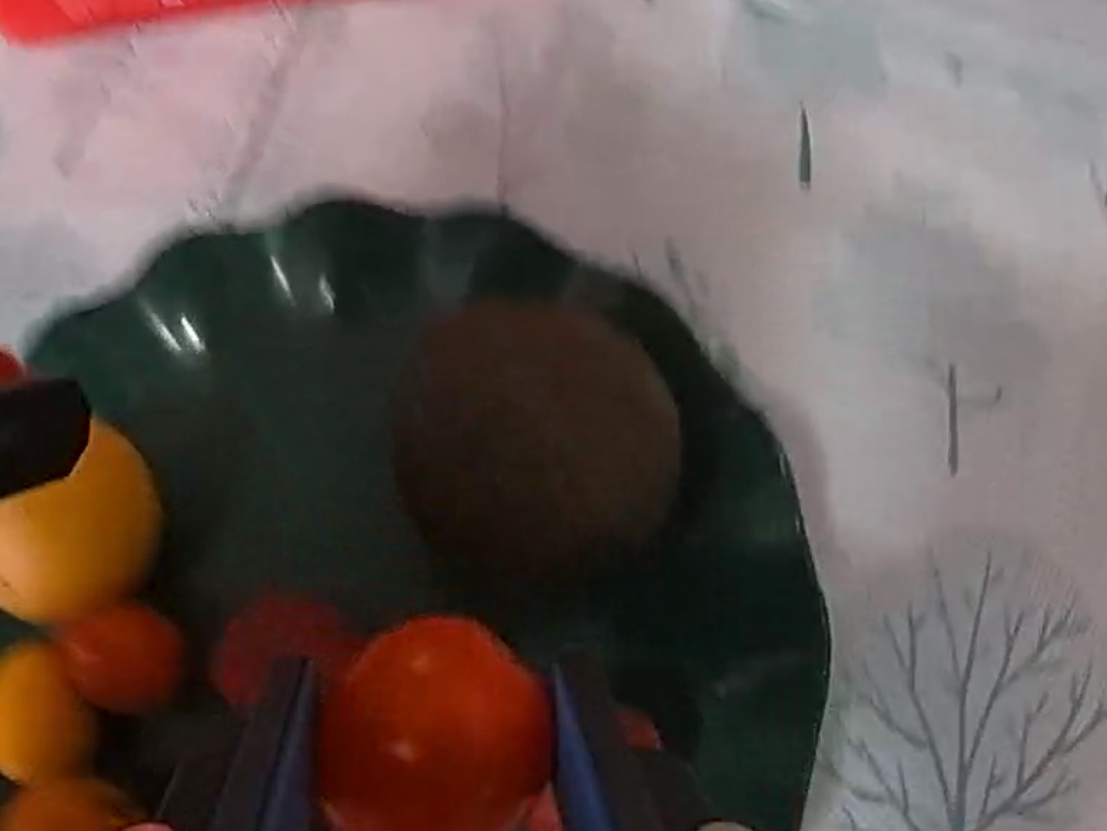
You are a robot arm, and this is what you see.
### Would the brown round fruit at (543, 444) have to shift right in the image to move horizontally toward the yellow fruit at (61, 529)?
No

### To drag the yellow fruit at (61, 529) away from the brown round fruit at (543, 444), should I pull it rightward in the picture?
No

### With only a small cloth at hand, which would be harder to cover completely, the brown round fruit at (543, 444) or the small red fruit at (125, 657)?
The brown round fruit

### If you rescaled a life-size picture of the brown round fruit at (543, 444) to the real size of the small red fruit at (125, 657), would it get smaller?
Yes

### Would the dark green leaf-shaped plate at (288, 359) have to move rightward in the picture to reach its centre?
Yes

